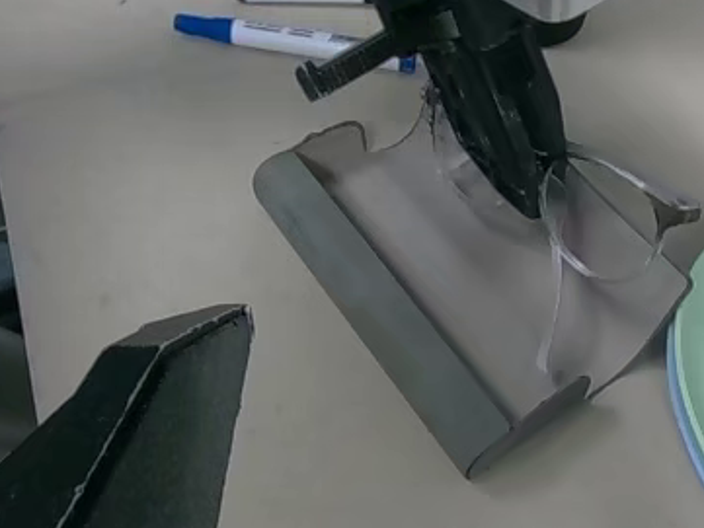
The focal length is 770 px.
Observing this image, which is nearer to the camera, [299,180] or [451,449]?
[451,449]

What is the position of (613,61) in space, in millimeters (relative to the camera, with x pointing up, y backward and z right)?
(107, -394, 139)

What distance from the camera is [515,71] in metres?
0.26

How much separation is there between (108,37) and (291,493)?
0.874 ft

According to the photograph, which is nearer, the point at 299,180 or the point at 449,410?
the point at 449,410

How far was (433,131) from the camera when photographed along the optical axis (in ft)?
1.16

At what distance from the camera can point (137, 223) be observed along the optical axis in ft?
1.10

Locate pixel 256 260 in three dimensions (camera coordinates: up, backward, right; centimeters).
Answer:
(0.1, -31.9, -3.8)

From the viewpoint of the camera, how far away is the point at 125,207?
34.0 centimetres

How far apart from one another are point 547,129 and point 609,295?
0.07m

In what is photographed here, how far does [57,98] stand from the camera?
0.38m

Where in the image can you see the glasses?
(591, 213)

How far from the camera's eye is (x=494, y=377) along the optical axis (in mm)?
279

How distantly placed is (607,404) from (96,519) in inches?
9.65

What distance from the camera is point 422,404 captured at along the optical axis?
10.48 inches

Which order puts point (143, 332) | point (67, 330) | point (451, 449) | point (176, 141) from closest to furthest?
point (143, 332)
point (451, 449)
point (67, 330)
point (176, 141)

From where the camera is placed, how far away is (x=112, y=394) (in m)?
0.07

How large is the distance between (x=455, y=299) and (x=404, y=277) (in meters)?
0.02

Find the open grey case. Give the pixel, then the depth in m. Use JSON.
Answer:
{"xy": [398, 295], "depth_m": 0.283}
